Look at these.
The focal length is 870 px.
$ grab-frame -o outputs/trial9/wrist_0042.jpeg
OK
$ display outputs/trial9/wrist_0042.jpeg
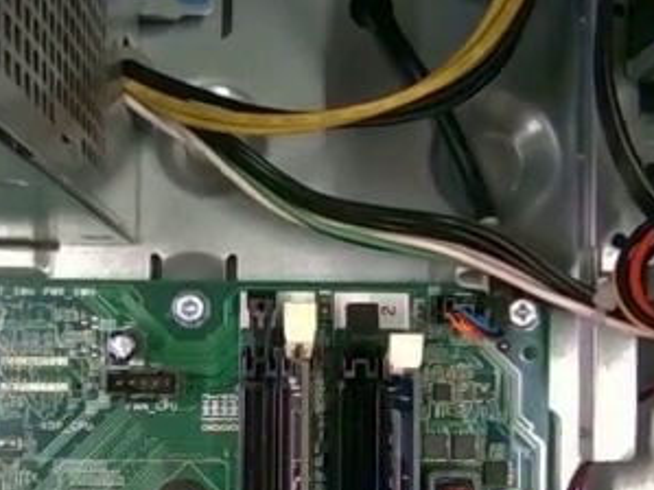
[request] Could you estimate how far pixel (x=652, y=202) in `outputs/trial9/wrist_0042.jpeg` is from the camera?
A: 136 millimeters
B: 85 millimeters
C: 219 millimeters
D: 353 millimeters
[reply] A: 136 millimeters
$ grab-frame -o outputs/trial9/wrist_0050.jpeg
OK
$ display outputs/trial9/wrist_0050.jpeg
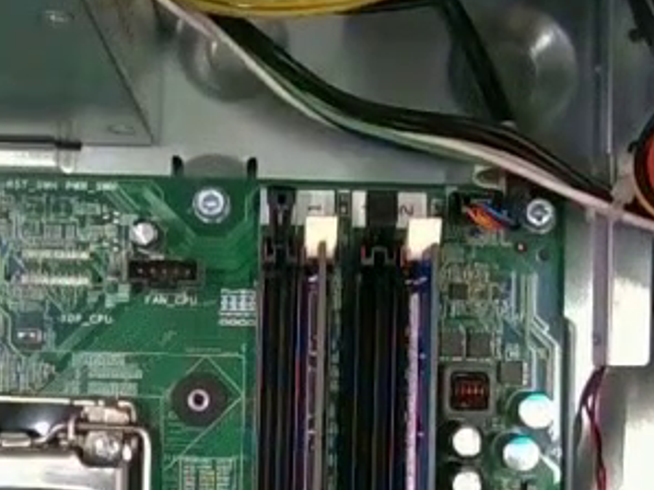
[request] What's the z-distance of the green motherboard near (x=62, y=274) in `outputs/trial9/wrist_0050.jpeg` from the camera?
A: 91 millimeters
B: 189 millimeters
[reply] B: 189 millimeters
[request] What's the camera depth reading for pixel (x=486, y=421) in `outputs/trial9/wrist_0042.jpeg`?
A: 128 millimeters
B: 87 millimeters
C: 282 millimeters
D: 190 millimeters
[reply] D: 190 millimeters
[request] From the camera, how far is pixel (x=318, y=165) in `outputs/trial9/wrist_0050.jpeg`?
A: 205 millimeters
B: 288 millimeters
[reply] A: 205 millimeters
